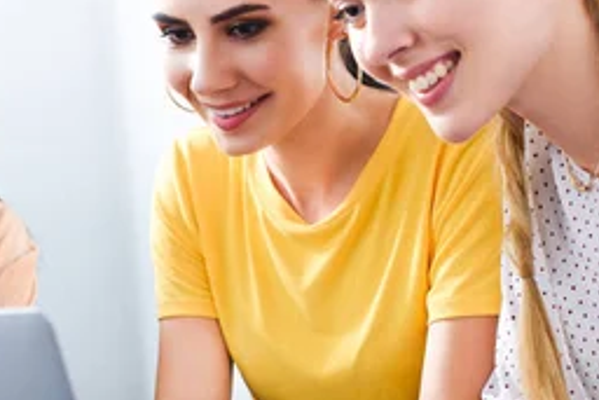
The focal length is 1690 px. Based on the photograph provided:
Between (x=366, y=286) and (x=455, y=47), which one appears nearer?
(x=455, y=47)

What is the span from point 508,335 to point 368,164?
1.44 ft

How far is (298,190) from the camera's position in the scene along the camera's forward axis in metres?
2.00

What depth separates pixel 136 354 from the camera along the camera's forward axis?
3680mm

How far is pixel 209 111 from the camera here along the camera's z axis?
6.17 ft

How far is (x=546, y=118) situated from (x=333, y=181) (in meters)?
0.58

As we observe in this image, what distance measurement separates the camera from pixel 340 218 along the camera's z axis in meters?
1.93

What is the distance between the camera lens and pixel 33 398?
3.52 ft

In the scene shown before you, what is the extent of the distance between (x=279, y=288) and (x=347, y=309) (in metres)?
0.09

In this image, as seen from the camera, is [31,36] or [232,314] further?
[31,36]

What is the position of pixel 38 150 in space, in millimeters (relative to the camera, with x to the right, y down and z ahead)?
(-549, -103, 3564)

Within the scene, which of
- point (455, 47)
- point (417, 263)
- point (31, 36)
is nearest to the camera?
point (455, 47)

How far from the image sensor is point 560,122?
56.3 inches

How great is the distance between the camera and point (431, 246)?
1860 mm

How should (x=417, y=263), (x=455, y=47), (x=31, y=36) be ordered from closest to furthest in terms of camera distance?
(x=455, y=47)
(x=417, y=263)
(x=31, y=36)

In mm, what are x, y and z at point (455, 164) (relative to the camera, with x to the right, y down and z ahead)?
(171, -39, 1865)

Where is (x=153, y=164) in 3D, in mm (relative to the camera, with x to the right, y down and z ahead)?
(-304, -73, 3529)

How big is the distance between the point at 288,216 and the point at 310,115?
124 millimetres

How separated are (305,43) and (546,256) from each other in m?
0.47

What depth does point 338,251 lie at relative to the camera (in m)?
1.93

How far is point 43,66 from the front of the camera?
3562mm

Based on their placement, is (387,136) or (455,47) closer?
(455,47)

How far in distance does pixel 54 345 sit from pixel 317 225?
91cm
